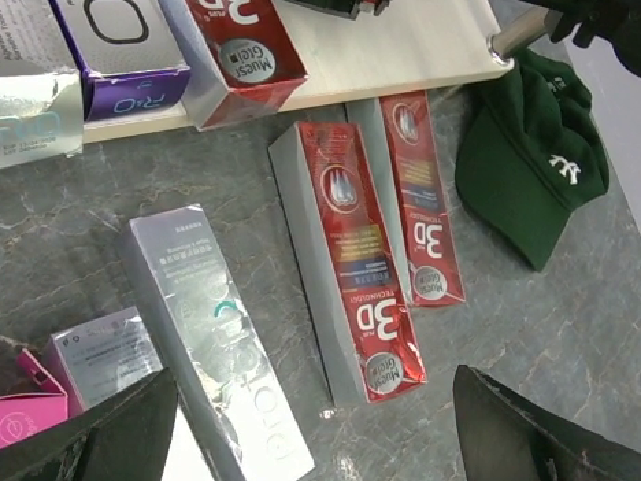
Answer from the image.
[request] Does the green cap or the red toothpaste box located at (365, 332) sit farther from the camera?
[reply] The green cap
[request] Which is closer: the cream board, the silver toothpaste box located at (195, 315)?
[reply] The silver toothpaste box
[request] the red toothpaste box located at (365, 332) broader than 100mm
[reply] No
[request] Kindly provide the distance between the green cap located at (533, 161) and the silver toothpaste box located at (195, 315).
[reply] About 371mm
